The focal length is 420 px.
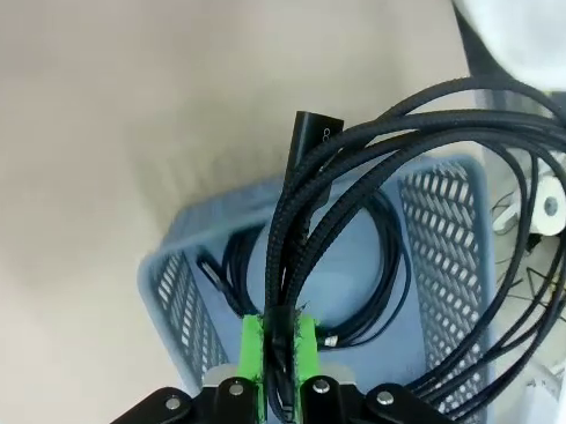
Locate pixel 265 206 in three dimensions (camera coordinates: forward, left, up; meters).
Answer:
(0.236, 0.010, 0.003)

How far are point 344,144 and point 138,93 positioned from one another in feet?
0.807

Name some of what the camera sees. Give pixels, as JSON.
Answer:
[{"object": "cable", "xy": [413, 143]}]

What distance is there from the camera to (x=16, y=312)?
33.6cm

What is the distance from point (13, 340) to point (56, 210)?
0.150 meters

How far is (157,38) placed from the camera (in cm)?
30.2

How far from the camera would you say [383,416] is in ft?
0.299

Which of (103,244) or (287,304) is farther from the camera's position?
(103,244)

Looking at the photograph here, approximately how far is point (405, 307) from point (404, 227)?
0.089 metres

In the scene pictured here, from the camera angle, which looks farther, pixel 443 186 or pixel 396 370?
pixel 396 370

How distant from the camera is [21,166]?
0.305 meters

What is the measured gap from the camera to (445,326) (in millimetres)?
362

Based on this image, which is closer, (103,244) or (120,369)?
(103,244)

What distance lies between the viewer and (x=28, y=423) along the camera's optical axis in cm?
36.9

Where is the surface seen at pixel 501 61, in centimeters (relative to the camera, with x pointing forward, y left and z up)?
(32.5, -19.7, 13.7)

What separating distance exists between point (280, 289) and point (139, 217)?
0.236m

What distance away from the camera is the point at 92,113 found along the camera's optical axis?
307 millimetres

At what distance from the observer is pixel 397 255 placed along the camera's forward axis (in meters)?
0.377
